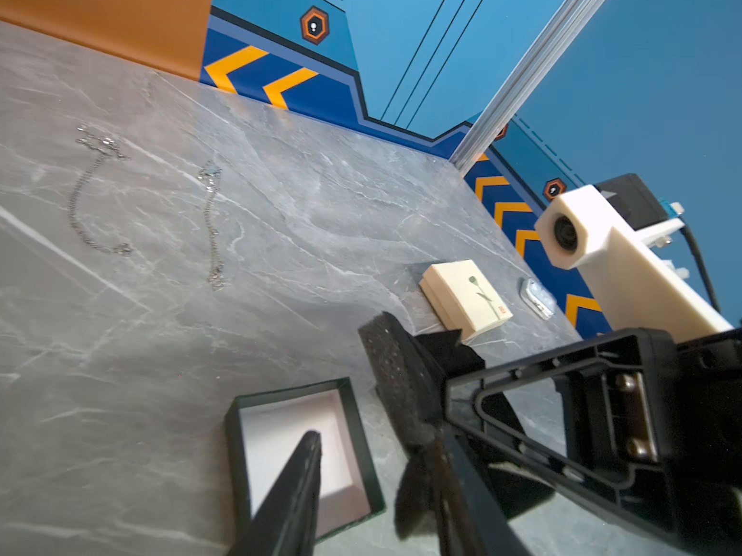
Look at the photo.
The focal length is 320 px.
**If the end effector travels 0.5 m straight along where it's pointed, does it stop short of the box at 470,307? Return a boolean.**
false

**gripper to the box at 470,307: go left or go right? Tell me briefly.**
Right, that's it.

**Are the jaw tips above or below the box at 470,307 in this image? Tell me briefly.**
The jaw tips appear below the box at 470,307 in the image.

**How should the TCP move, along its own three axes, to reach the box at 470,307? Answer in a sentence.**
The gripper should go 0.104 m right, 0.120 m down and 0.243 m forward.

